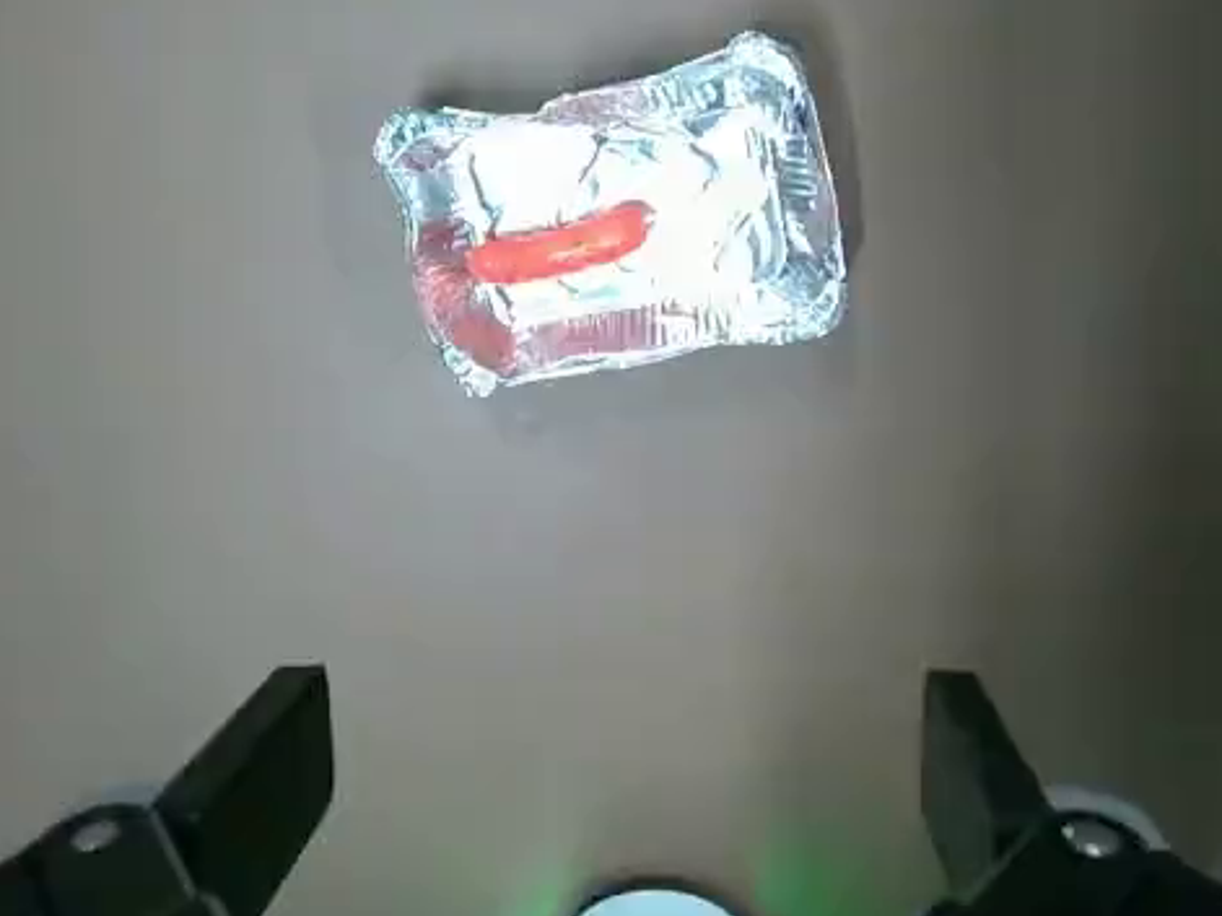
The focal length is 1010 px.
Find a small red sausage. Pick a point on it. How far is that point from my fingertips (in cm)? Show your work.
Where the fingertips would meet: at (633, 686), depth ≈ 15.6 cm
Small red sausage: at (598, 240), depth ≈ 55.6 cm
Forward = object depth - fingertip depth = 55.6 - 15.6 = 40.0 cm
Right of the fingertips ≈ -4.1 cm
Down from the fingertips ≈ -11.6 cm
Total distance = √(forward² + right² + down²) = √(40.0² + (-4.1)² + (-11.6)²) = 41.8 cm
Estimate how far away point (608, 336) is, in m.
0.559
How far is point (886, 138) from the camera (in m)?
0.547
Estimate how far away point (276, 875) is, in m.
0.121
